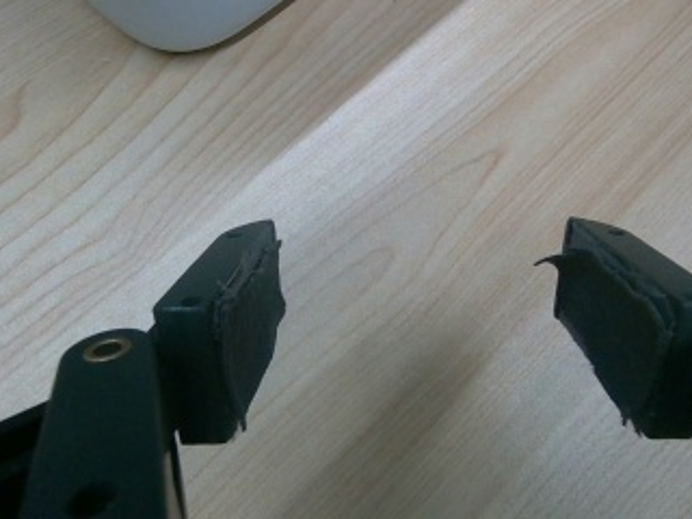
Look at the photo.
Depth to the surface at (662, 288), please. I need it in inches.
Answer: 2.7
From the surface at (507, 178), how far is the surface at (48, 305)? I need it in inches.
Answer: 5.7
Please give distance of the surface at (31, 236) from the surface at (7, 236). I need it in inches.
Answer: 0.3
